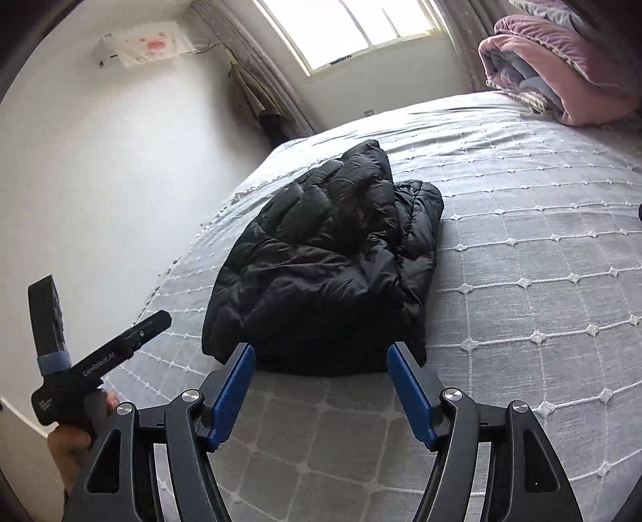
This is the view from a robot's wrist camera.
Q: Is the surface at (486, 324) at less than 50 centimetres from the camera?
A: yes
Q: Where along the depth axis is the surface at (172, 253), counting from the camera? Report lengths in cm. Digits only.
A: 136.7
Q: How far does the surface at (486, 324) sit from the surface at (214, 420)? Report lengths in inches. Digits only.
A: 8.7
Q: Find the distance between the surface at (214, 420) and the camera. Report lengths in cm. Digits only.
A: 6.8
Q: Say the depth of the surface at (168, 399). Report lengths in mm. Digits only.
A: 315
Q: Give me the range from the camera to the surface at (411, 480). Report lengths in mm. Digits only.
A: 134
